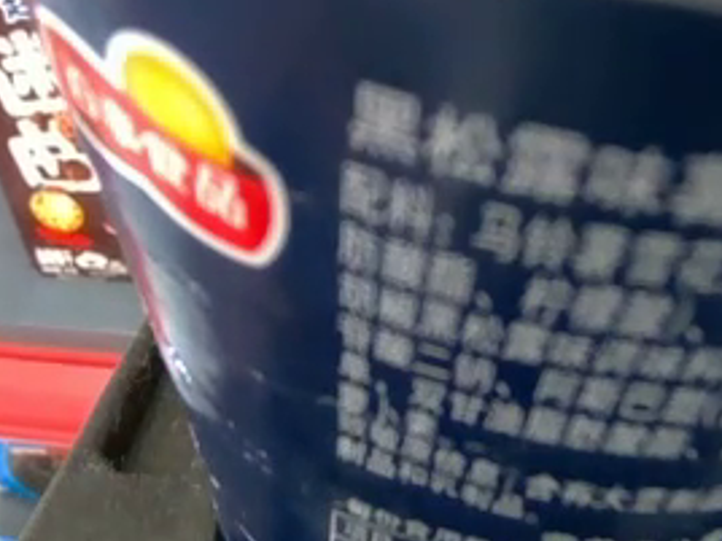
By my estimate, pixel column 429, row 12 is 3.5 centimeters from the camera.
In this image, the depth of pixel column 451, row 359 is roughly 4.8 centimeters.
Of pixel column 435, row 60 and pixel column 486, row 531, the lower depth value goes to pixel column 435, row 60.
Ranking pixel column 340, row 230 and pixel column 25, row 227 by depth, the farther comes out as pixel column 25, row 227.
Pixel column 499, row 149 appears at a camera distance of 3.8 centimeters.
